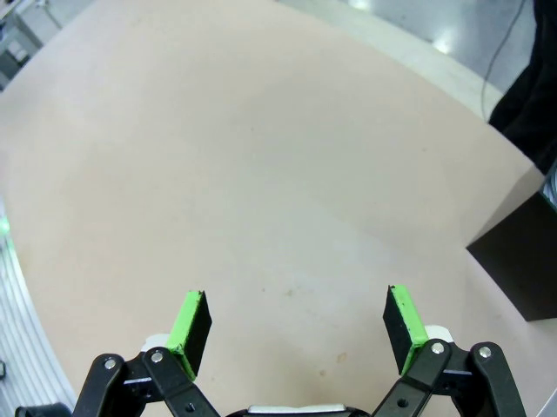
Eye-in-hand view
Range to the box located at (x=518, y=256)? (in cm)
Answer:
approximately 20.3 cm
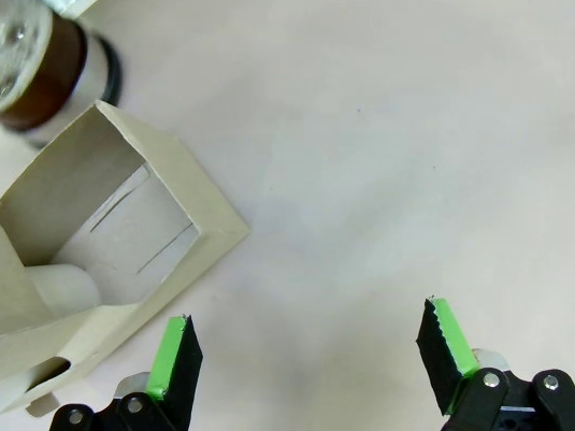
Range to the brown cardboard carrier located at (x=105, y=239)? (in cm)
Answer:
approximately 25.8 cm
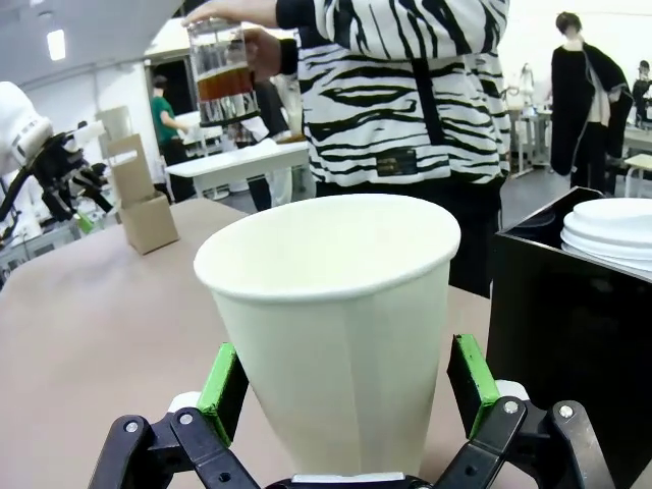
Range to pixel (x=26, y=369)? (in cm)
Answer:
approximately 33.2 cm
